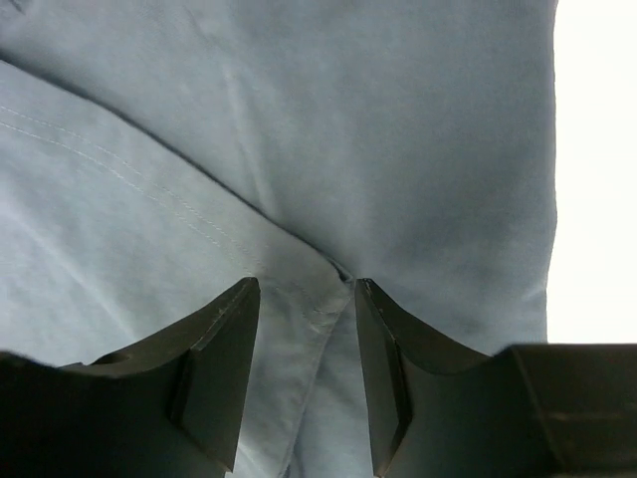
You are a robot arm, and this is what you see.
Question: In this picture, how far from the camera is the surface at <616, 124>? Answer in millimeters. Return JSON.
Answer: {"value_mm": 124}

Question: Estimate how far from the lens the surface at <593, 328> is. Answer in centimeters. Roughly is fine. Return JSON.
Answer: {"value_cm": 15}

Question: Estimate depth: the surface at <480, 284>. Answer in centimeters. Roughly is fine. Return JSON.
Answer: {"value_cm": 15}

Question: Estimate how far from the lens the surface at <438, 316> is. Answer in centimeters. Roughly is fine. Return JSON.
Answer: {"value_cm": 15}

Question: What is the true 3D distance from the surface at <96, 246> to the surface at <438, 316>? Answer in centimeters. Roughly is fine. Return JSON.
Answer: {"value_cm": 14}

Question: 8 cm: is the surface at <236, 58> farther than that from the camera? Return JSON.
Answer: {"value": true}

